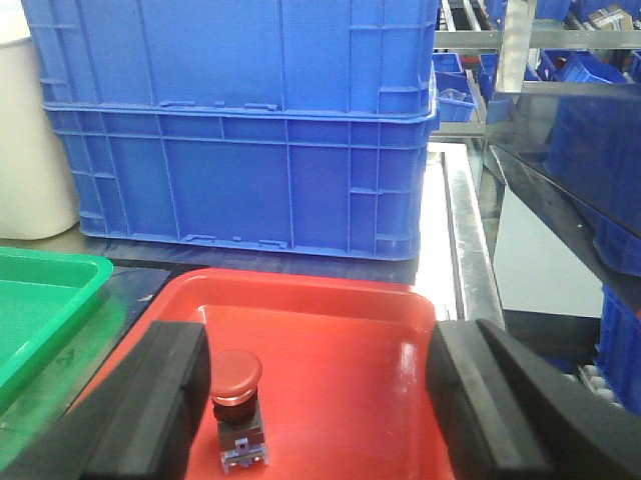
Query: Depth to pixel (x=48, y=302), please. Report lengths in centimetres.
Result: 49.9
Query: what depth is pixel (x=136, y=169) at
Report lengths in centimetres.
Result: 55.8
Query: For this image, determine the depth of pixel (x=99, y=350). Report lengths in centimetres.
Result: 43.8
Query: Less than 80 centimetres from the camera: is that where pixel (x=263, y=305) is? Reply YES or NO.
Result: YES.
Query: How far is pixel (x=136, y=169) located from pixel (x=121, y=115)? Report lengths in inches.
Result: 2.4
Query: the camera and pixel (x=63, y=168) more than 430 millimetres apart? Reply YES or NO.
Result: YES.
